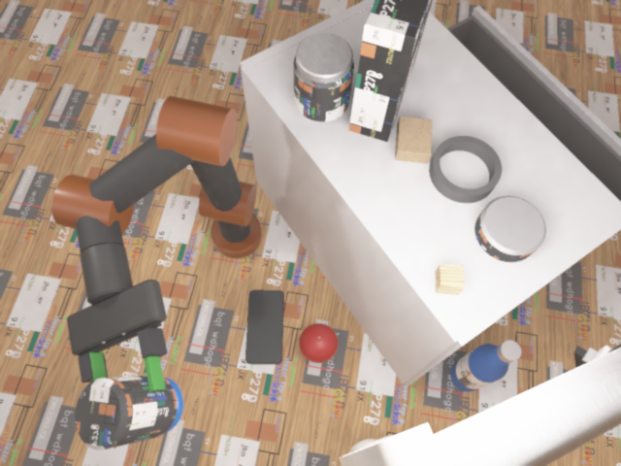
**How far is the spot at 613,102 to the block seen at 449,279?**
35.1 inches

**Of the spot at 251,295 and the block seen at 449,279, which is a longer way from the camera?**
the spot at 251,295

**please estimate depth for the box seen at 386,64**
25.2 inches

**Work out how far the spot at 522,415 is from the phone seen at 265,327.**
26.7 inches

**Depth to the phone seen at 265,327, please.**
40.2 inches

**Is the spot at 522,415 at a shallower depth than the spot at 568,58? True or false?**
true

